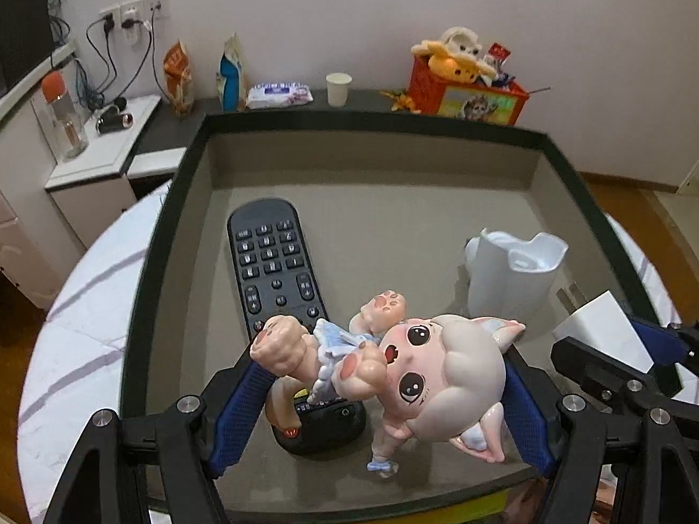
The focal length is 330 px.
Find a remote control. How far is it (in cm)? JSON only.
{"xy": [277, 282], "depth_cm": 16.9}
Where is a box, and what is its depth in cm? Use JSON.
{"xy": [434, 95], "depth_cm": 84.0}
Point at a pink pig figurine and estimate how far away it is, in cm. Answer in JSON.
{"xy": [434, 374], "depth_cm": 8.1}
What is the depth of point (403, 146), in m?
0.243
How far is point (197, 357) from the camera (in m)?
0.153
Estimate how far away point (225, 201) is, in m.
0.220
